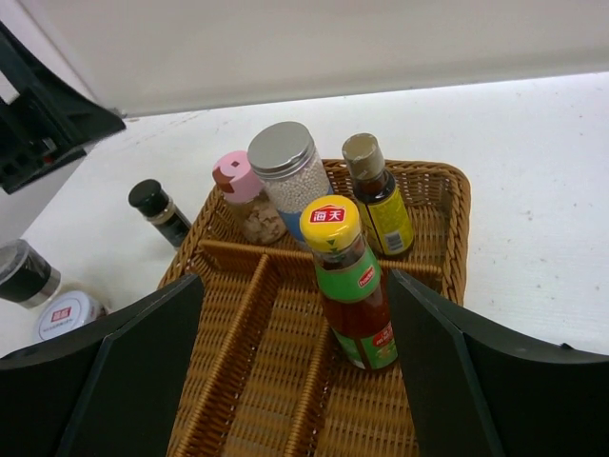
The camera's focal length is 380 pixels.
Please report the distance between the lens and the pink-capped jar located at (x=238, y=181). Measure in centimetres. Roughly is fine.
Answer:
38 cm.
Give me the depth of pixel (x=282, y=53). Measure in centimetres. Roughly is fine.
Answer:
63 cm.
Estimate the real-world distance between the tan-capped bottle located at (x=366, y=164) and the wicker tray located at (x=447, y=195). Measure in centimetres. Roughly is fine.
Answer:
15 cm.
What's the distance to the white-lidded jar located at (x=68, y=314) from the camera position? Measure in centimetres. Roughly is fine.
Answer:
36 cm.
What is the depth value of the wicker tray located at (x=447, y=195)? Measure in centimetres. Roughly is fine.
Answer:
39 cm.
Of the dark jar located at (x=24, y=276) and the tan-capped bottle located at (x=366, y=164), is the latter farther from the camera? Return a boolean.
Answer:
False
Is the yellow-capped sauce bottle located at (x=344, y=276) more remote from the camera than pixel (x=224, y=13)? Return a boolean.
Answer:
False
